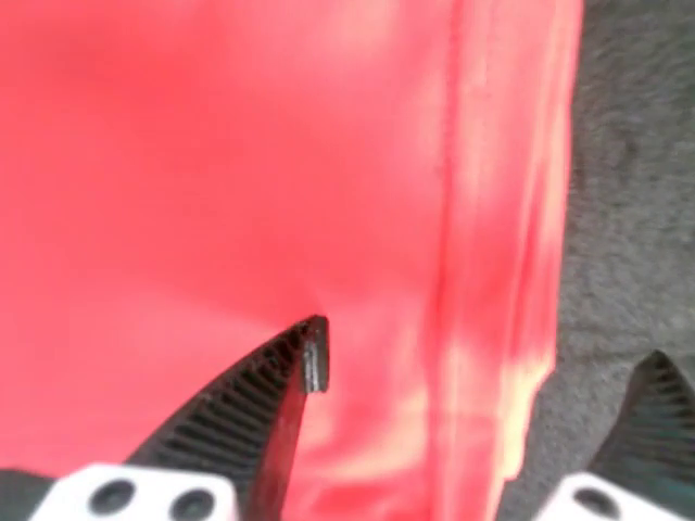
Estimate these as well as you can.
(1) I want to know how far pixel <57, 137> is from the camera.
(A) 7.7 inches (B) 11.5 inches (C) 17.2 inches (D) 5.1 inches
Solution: D
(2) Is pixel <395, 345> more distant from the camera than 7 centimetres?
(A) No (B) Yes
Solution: B
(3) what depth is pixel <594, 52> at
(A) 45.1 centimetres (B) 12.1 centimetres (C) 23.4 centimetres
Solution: B
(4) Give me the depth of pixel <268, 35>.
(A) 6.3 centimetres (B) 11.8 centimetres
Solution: B
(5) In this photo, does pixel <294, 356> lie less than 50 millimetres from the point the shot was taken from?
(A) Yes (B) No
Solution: B
